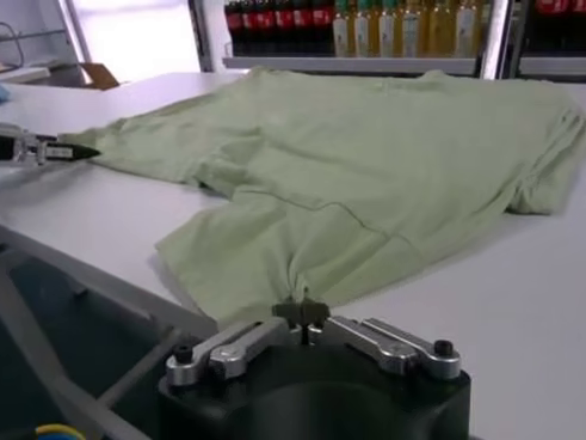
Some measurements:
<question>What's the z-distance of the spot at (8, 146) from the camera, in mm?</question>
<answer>It's 414 mm away.</answer>
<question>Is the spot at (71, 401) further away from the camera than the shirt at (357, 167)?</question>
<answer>yes</answer>
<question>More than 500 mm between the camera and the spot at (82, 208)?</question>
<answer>no</answer>
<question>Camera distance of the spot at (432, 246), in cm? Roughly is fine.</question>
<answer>Approximately 26 cm.</answer>
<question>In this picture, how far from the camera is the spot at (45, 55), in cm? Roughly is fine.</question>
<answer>Around 285 cm.</answer>
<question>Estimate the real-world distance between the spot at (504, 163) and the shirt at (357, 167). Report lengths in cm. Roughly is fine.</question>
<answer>It comes to 13 cm.</answer>
